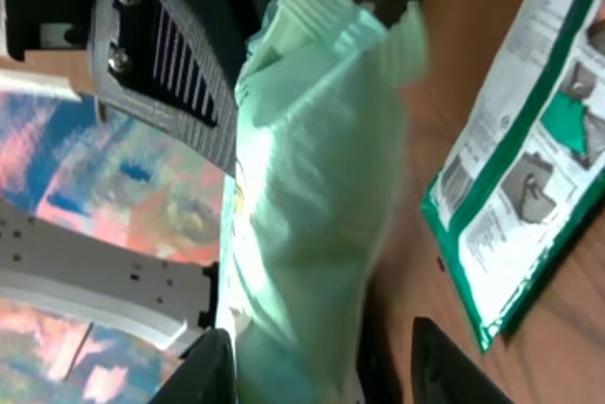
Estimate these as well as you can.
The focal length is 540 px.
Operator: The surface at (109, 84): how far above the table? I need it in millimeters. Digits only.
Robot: 226
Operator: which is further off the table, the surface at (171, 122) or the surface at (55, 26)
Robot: surface at (55, 26)
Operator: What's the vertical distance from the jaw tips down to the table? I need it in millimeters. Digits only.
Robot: 177
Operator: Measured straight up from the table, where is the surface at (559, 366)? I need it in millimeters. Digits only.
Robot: 0
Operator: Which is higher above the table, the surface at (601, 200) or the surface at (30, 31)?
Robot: surface at (30, 31)
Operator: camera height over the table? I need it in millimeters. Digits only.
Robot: 206
